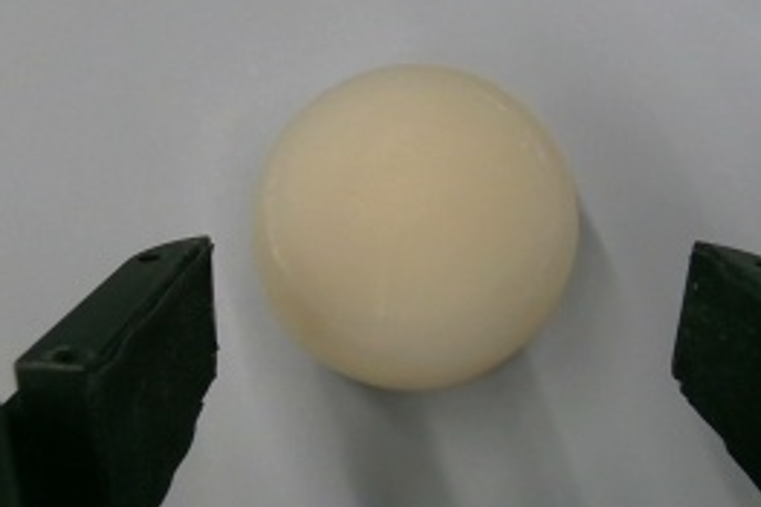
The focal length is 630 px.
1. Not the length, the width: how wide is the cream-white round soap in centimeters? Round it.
6 cm
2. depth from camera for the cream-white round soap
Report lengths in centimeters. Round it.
12 cm
